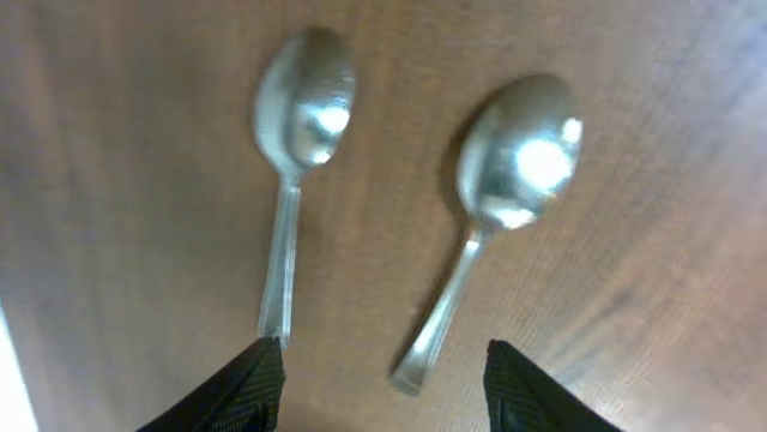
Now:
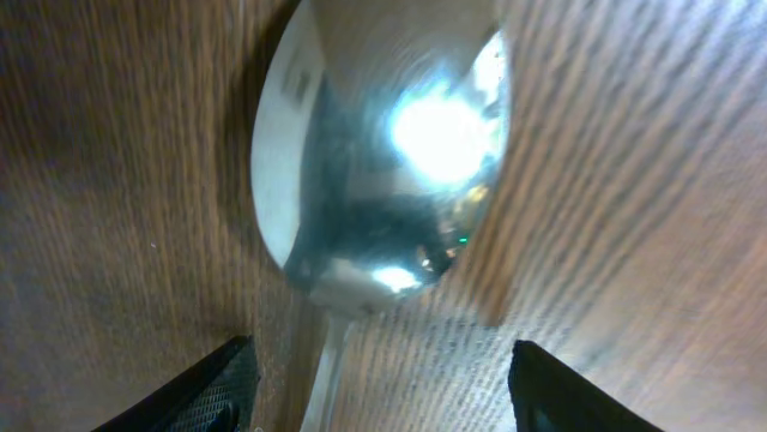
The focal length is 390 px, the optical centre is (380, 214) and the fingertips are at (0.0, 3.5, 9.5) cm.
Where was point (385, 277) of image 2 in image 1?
[504, 217]
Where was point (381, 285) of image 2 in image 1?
[505, 221]
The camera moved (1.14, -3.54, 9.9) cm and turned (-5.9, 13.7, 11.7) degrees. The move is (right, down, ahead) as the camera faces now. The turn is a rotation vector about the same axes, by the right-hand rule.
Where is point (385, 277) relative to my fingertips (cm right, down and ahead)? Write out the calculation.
In image 1: (504, 217)
Lens distortion: small
Without the rotation = (504, 217) rotated by (5.9, -13.7, -11.7) degrees = (402, 163)
Shift in y = 163 - 277 = -114 px
Pixels from centre = 163 - 214 = -51 px
Depth = (focal length × move down - pixels from centre × move ahead) / shift = (390 × (-3.54) - (-51) × 9.9) / (-114) = (-1380.6 - (-504.9)) / (-114) = -875.7 / (-114) = 7.7 cm
Right of the camera = (x - centre x) × depth / focal length = (385 - 380) × 7.7 / 390 = 0.1 cm
Down from the camera = (y - centre y) × depth / focal length = (277 - 214) × 7.7 / 390 = 1.2 cm
Offset = (right, down, depth) - fingertips = (0.1, 1.2, 7.7) - (0.0, 3.5, 9.5) = (0.1, -2.3, -1.8) cm
Would closing now pinch that exact spot? no
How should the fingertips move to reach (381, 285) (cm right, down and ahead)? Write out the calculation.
In image 1: (505, 221)
Lens distortion: small
Without the rotation = (505, 221) rotated by (5.9, -13.7, -11.7) degrees = (404, 166)
Shift in y = 166 - 285 = -119 px
Pixels from centre = 166 - 214 = -48 px
Depth = (focal length × move down - pixels from centre × move ahead) / shift = (390 × (-3.54) - (-48) × 9.9) / (-119) = (-1380.6 - (-475.2)) / (-119) = -905.4 / (-119) = 7.6 cm
Right of the camera = (x - centre x) × depth / focal length = (381 - 380) × 7.6 / 390 = 0.0 cm
Down from the camera = (y - centre y) × depth / focal length = (285 - 214) × 7.6 / 390 = 1.4 cm
Offset = (right, down, depth) - fingertips = (0.0, 1.4, 7.6) - (0.0, 3.5, 9.5) = (0.0, -2.1, -1.9) cm
Would closing now pinch that exact spot? no
